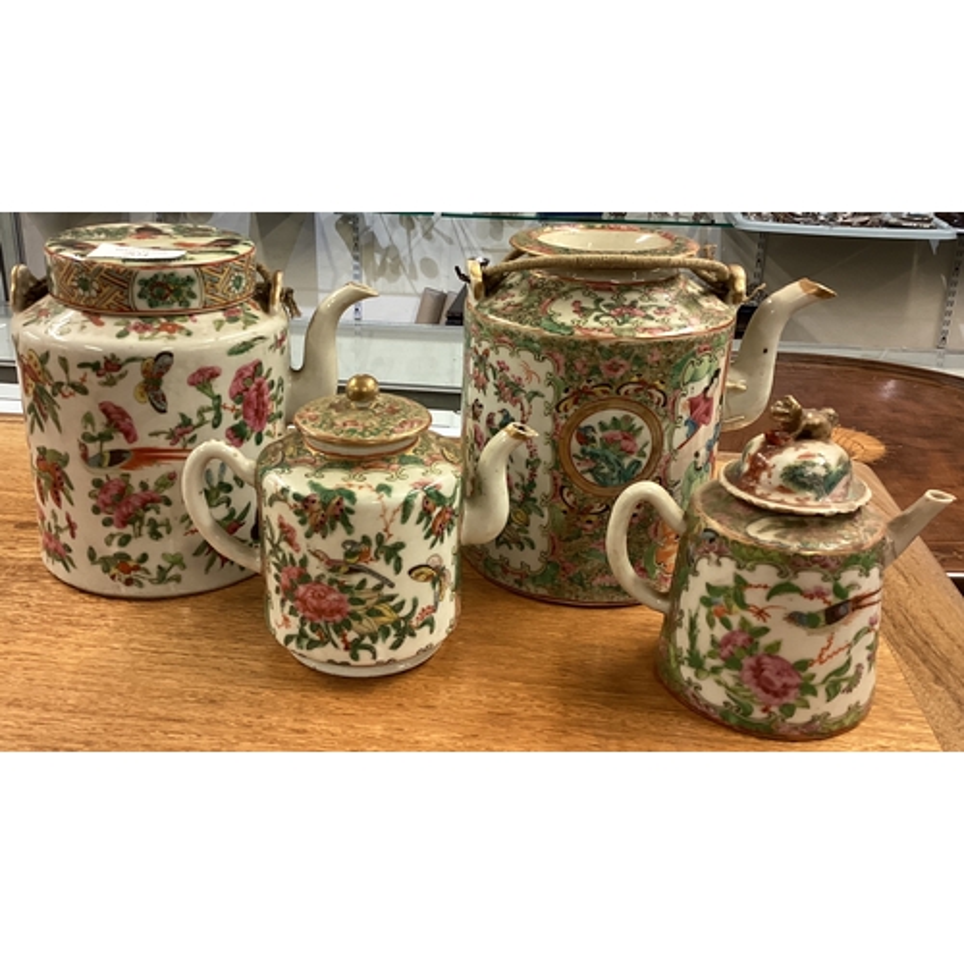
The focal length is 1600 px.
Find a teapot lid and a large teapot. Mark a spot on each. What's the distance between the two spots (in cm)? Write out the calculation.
Teapot lid: pixel (151, 268), depth ≈ 80.0 cm
Large teapot: pixel (608, 390), depth ≈ 81.8 cm
Offset across the image ≈ 23.8 cm
Depth offset = 81.8 − 80.0 = 1.8 cm
Total distance = √(offset across the image² + depth offset²) = √(23.8² + 1.8²) = 23.9 cm
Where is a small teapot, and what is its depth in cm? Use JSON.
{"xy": [361, 527], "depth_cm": 75.8}
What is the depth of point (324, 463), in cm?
76.8
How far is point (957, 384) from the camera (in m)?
1.16
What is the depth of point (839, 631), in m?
0.75
